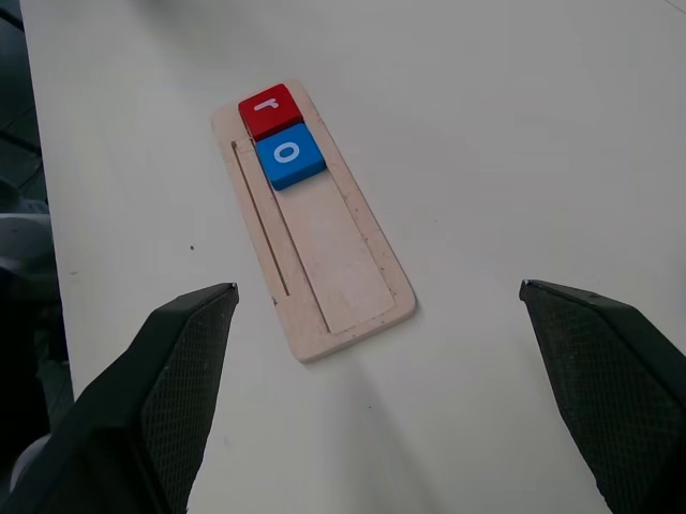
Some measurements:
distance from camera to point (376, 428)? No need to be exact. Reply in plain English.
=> Maybe 19cm.
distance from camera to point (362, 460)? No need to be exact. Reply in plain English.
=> Maybe 19cm.
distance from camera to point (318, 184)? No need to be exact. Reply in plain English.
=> Maybe 25cm.
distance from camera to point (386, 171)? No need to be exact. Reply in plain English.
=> Maybe 25cm.
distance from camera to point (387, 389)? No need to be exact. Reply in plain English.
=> Maybe 20cm.
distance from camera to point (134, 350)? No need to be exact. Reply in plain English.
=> Maybe 7cm.
